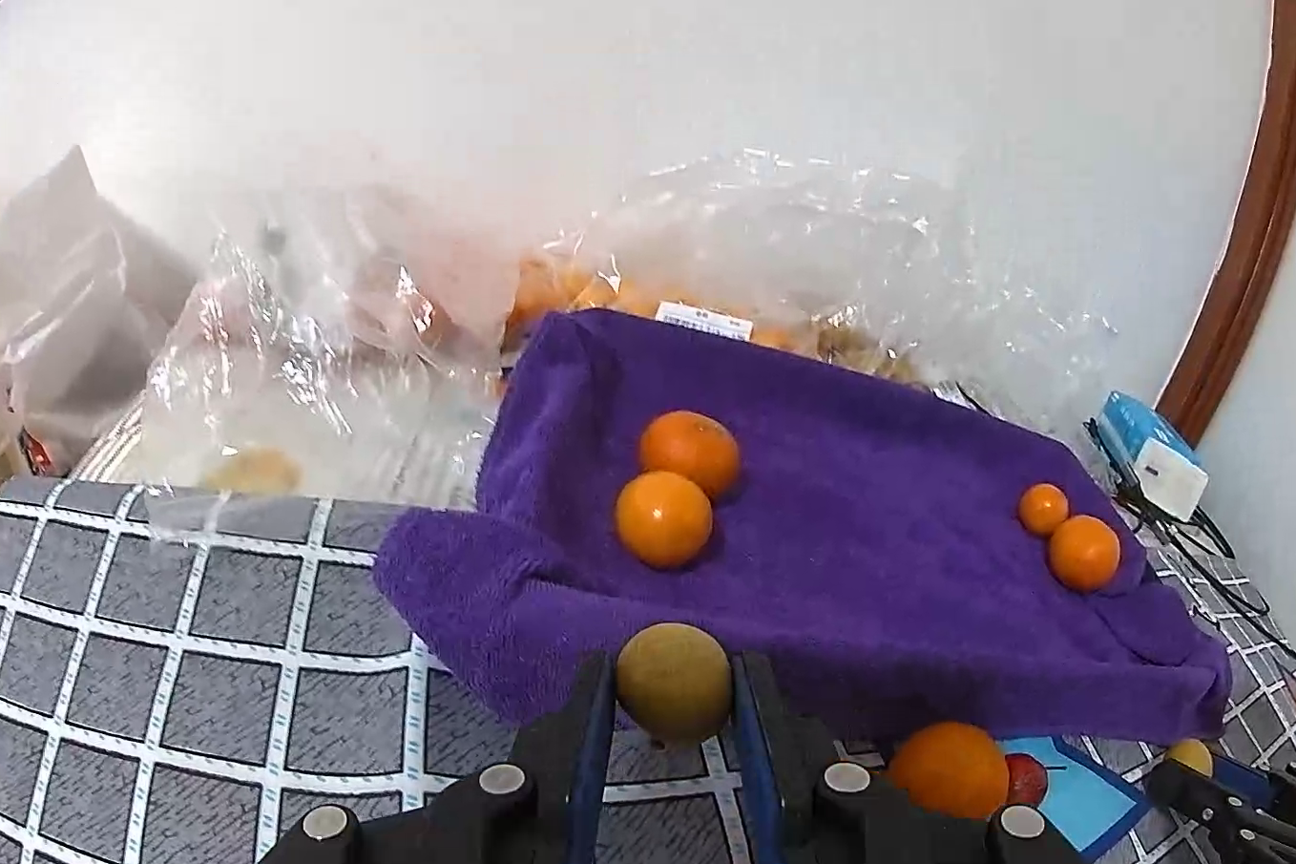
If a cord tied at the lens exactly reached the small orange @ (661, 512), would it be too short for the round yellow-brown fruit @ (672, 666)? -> no
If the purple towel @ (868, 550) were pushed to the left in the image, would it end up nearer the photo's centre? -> yes
